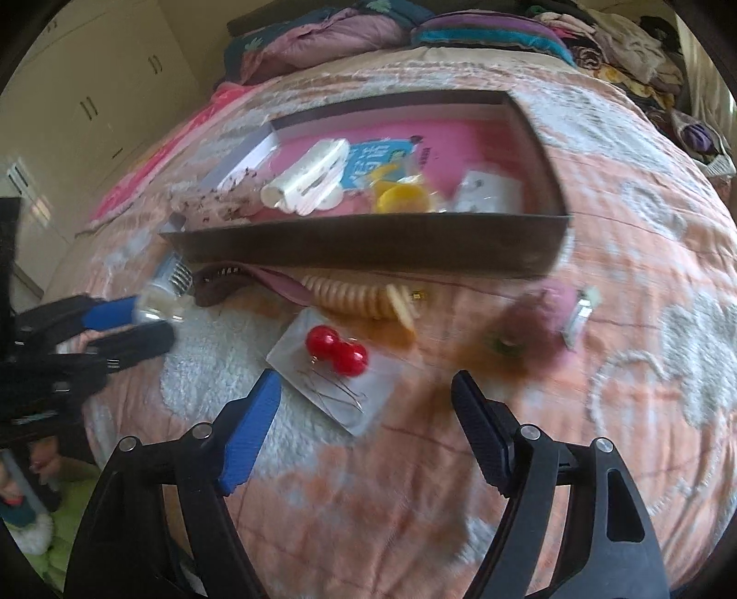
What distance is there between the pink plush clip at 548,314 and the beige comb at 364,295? 88 mm
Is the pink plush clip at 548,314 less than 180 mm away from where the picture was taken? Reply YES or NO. YES
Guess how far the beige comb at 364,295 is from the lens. 143 mm
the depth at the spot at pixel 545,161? 131 mm
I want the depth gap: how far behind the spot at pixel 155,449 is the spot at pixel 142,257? 201 mm
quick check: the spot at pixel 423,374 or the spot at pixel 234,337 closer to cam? The spot at pixel 423,374
